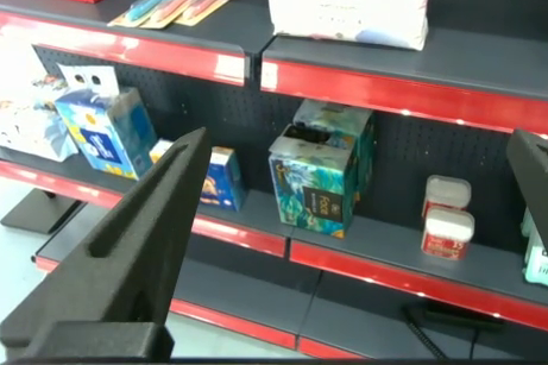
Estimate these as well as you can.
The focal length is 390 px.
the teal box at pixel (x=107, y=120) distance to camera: 71.7 centimeters
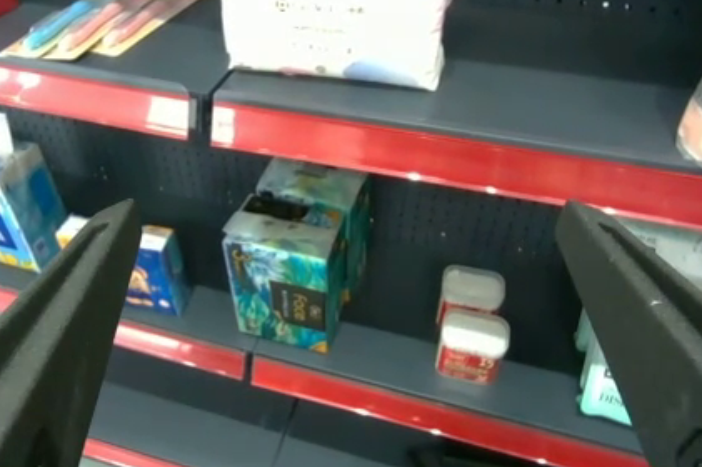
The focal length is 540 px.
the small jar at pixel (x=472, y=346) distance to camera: 67.5 centimeters
